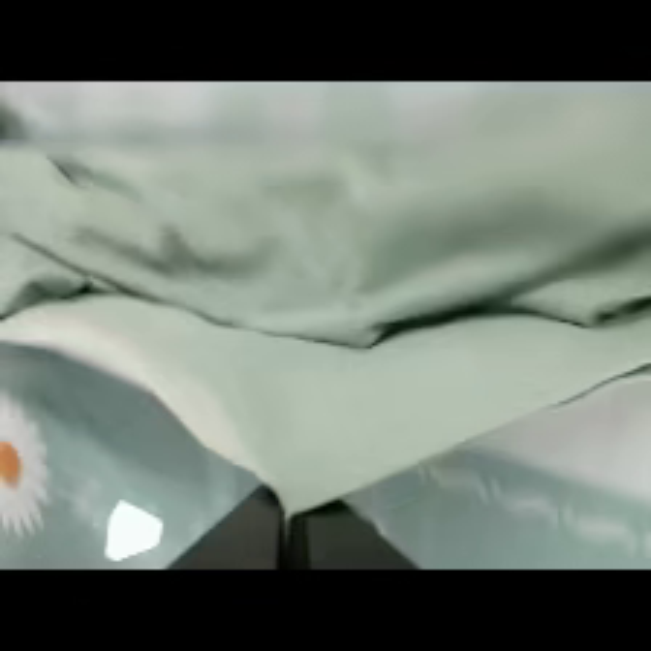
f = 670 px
Q: Out of the point at [181, 515] and the point at [332, 140], which one is the farther away?
A: point at [181, 515]
Q: Estimate the distance from the camera to the point at [492, 550]. In cm, please. Round it. Number only.
A: 34
Q: The point at [417, 489] to the point at [492, 550], how far in cm? Round it. Number only.
A: 5
